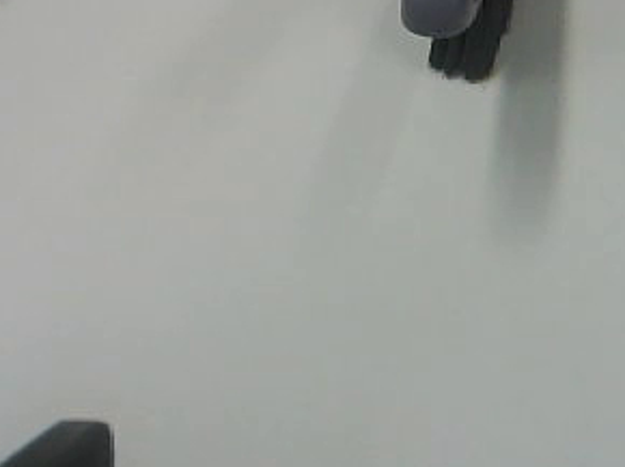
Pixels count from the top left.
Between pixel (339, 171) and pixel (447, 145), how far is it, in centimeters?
Estimated: 5.5cm.
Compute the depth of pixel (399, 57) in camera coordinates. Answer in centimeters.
I'd say 57.1cm.
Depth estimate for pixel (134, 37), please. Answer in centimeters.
The depth is 59.0cm.
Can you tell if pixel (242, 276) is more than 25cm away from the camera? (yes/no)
Yes.
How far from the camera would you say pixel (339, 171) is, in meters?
Estimated at 0.514m.
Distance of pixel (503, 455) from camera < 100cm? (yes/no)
Yes.
